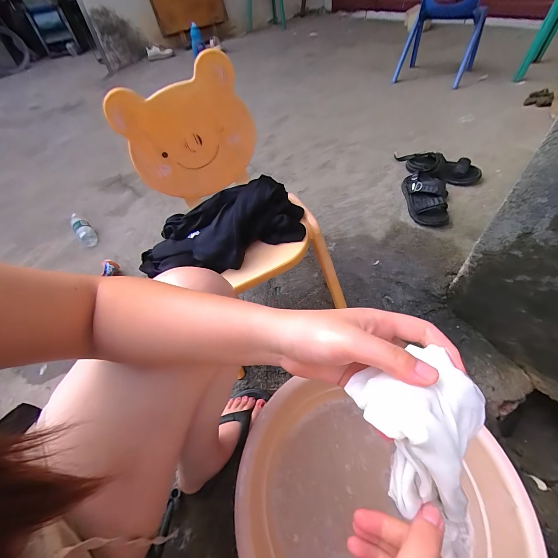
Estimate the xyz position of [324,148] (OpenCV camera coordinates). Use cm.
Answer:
(18.6, -53.7, 113.1)

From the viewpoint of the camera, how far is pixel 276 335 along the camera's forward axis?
22.0cm

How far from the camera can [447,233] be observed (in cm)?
78.9

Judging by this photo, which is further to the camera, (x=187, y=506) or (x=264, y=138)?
(x=264, y=138)

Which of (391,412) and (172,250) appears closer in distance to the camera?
(391,412)

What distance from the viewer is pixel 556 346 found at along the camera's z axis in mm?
551

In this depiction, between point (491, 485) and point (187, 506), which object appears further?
point (187, 506)

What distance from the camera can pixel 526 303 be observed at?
56.0cm

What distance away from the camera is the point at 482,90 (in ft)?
4.245

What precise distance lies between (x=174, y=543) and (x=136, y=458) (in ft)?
1.157

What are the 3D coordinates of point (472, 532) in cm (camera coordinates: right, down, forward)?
(32.3, 42.2, 45.6)

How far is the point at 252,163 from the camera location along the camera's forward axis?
45.24 inches

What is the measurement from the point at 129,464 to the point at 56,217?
4.320 ft

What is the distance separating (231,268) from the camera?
54.1 cm

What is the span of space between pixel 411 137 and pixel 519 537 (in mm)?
1077

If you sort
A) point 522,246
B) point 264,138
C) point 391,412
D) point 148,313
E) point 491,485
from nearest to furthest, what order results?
point 391,412 < point 148,313 < point 491,485 < point 522,246 < point 264,138

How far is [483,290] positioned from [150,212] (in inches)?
45.68

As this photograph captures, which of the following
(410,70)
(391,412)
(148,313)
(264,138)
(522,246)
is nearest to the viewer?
(391,412)

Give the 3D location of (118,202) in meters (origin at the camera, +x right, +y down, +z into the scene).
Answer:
(-0.699, -0.331, 1.192)

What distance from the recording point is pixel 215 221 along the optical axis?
1.746 ft

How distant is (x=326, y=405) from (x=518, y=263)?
1.610 ft

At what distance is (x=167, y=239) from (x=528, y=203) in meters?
0.676

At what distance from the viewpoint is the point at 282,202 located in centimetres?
55.1
